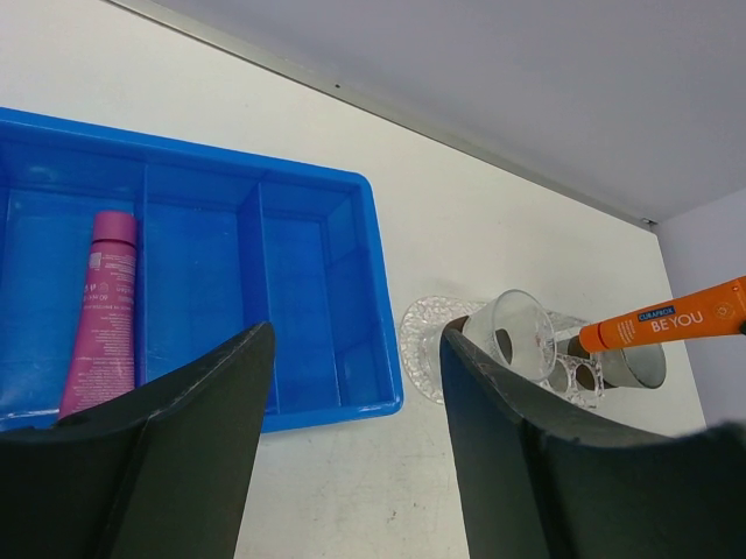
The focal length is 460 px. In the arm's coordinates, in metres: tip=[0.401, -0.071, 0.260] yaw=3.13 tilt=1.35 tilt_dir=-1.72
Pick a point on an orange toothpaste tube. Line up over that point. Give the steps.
Orange toothpaste tube: at (713, 311)
Going straight down, the gripper lands at: (189, 419)
Offset right in the image ~ 0.354 m
Offset up in the image ~ 0.093 m
Image right, in the arm's axes = (cos(yaw), sin(yaw)) = (cos(3.13), sin(3.13)) = (-1.000, 0.012)
Image up, in the arm's axes = (-sin(yaw), cos(yaw)) = (-0.012, -1.000)
Move = offset right * image right + offset up * image up = 0.354 * (-1.000, 0.012) + 0.093 * (-0.012, -1.000) = (-0.355, -0.089) m
Target = tip + move = (0.401, -0.071) + (-0.355, -0.089) = (0.046, -0.160) m
Distance to move = sqrt((-0.355)**2 + (-0.089)**2) = 0.366 m
Lined up to begin with (within 0.02 m)? 0.366 >= 0.02, so no
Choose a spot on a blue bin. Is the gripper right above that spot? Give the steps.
Blue bin: at (252, 239)
Going straight down, the gripper lands at: (189, 419)
Offset right in the image ~ 0.016 m
Offset up in the image ~ 0.137 m
Image right, in the arm's axes = (cos(yaw), sin(yaw)) = (cos(3.13), sin(3.13)) = (-1.000, 0.012)
Image up, in the arm's axes = (-sin(yaw), cos(yaw)) = (-0.012, -1.000)
Move = offset right * image right + offset up * image up = 0.016 * (-1.000, 0.012) + 0.137 * (-0.012, -1.000) = (-0.018, -0.137) m
Target = tip + move = (0.401, -0.071) + (-0.018, -0.137) = (0.383, -0.208) m
Distance to move = sqrt((-0.018)**2 + (-0.137)**2) = 0.138 m
Lined up (within 0.02 m)? 0.138 >= 0.02, so no
